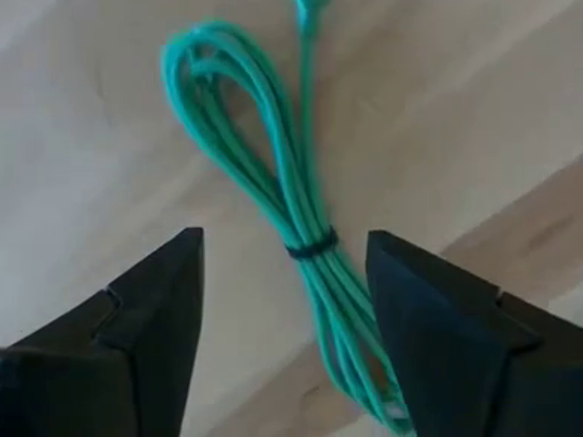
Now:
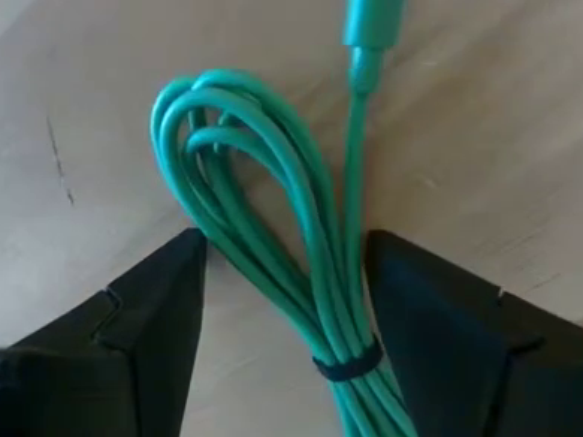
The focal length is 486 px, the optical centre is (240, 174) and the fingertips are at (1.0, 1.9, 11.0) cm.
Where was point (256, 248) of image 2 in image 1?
[243, 159]
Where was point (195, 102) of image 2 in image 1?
[194, 42]
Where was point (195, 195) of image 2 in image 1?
[197, 112]
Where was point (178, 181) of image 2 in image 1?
[183, 107]
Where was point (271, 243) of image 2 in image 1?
[254, 157]
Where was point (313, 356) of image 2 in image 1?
[285, 244]
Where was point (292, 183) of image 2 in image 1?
[266, 107]
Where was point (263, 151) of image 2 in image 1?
[246, 80]
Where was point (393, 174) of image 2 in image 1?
[340, 99]
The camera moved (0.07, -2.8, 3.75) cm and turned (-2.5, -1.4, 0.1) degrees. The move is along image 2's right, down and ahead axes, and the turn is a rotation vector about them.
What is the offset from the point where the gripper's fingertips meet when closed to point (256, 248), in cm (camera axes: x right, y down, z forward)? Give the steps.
Same point in image 1: (243, 159)
Lens distortion: small
Without the rotation = (243, 159) rotated by (2.5, 1.4, -0.1) degrees = (255, 138)
Shift in y = 138 − 248 = -110 px
Pixels from centre = 138 − 174 = -36 px
Depth = (focal length × move down − pixels from centre × move ahead) / shift = (486 × (-2.8) − (-36) × 3.75) / (-110) = (-1360.8 − (-135)) / (-110) = -1225.8 / (-110) = 11.1 cm
Right of the camera = (x − centre x) × depth / focal length = (256 − 240) × 11.1 / 486 = 0.4 cm
Down from the camera = (y − centre y) × depth / focal length = (248 − 174) × 11.1 / 486 = 1.7 cm
From the fingertips = (right, down, depth) − fingertips = (0.4, 1.7, 11.1) − (1.0, 1.9, 11.0) = (-0.6, -0.2, 0.1) cm
Would the fingertips close on that exact spot? yes
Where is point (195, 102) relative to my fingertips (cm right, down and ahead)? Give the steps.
Same point in image 1: (194, 42)
Lens distortion: small
Without the rotation = (194, 42) rotated by (2.5, 1.4, -0.1) degrees = (205, 19)
Shift in y = 19 − 102 = -83 px
Pixels from centre = 19 − 174 = -155 px
Depth = (focal length × move down − pixels from centre × move ahead) / shift = (486 × (-2.8) − (-155) × 3.75) / (-83) = (-1360.8 − (-581.25)) / (-83) = -779.55 / (-83) = 9.4 cm
Right of the camera = (x − centre x) × depth / focal length = (195 − 240) × 9.4 / 486 = -0.9 cm
Down from the camera = (y − centre y) × depth / focal length = (102 − 174) × 9.4 / 486 = -1.4 cm
From the fingertips = (right, down, depth) − fingertips = (-0.9, -1.4, 9.4) − (1.0, 1.9, 11.0) = (-1.9, -3.3, -1.6) cm
Would the fingertips close on that exact spot? no
